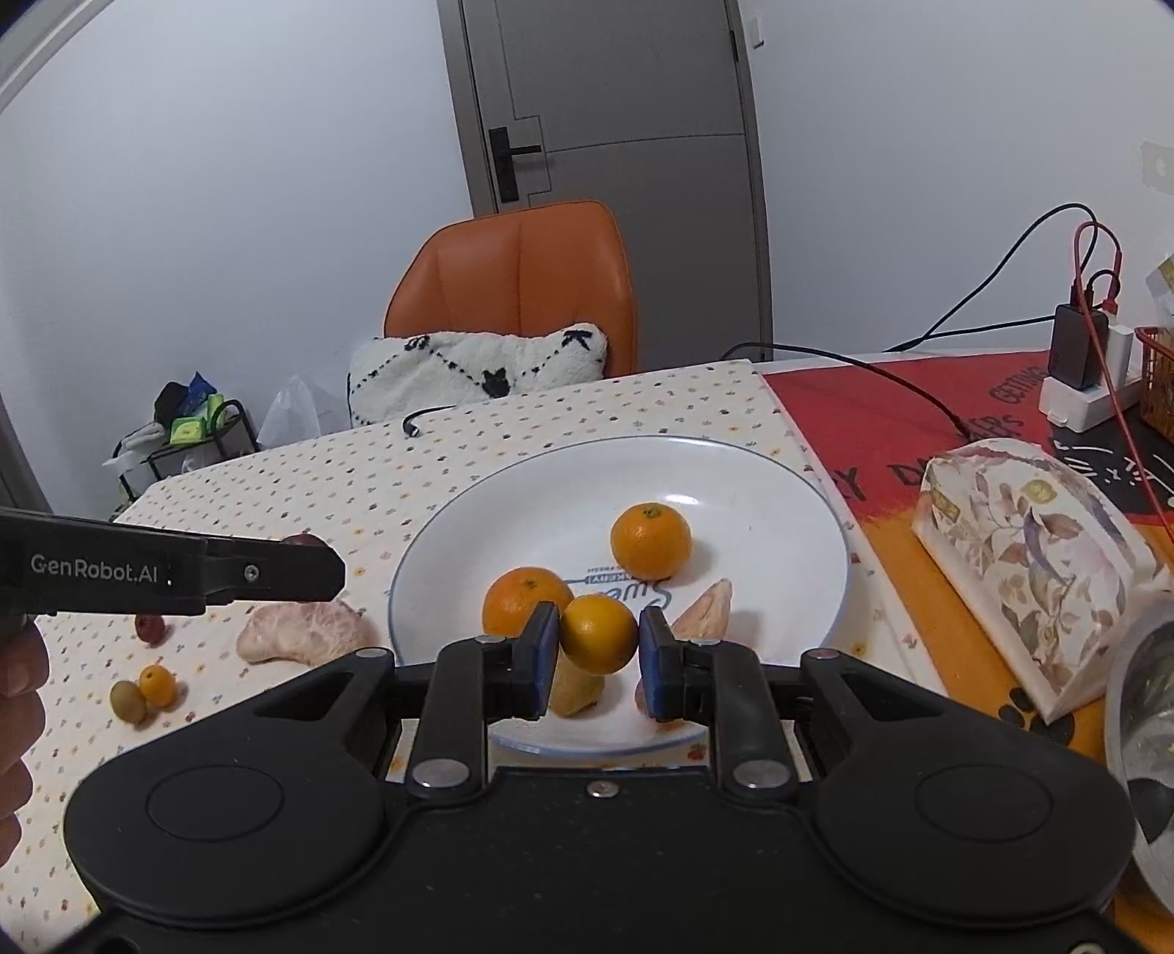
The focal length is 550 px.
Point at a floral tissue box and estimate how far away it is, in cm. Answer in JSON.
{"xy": [1054, 571], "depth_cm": 15.9}
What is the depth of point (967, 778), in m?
0.047
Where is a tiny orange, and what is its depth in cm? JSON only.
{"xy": [650, 534], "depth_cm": 25.5}
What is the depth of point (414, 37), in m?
1.163
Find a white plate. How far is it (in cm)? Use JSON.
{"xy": [764, 528], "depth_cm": 26.6}
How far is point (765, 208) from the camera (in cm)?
152.3
